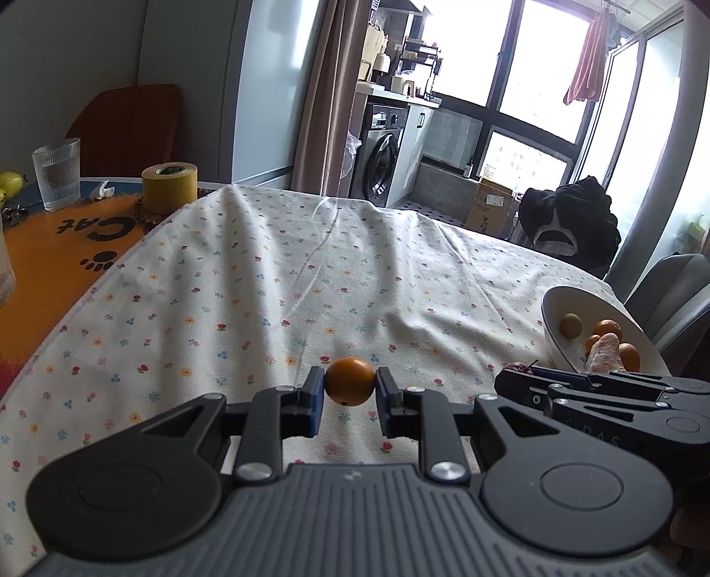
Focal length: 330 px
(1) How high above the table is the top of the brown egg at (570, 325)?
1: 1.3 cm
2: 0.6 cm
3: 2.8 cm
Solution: 3
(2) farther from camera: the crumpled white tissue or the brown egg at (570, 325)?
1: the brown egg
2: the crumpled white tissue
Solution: 2
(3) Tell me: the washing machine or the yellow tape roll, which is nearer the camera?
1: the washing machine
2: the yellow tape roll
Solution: 2
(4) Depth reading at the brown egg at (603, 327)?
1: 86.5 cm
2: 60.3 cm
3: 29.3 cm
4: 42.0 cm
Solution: 3
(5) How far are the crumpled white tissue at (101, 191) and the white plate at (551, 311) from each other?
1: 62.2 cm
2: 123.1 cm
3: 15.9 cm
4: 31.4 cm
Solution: 1
